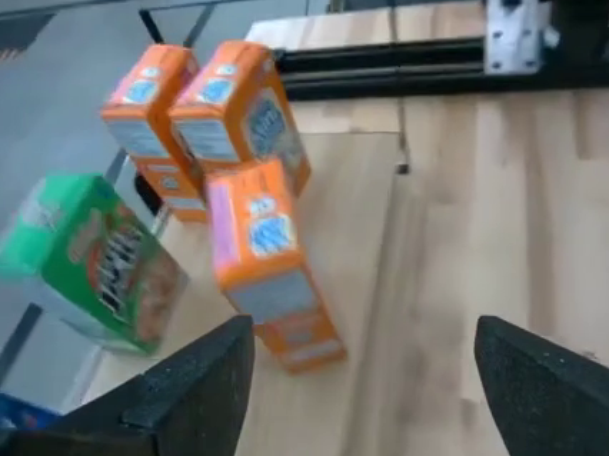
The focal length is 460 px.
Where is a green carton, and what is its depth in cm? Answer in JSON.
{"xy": [93, 262], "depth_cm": 27.9}
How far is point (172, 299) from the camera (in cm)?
35.5
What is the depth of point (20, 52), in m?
2.81
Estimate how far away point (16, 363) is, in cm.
152.2
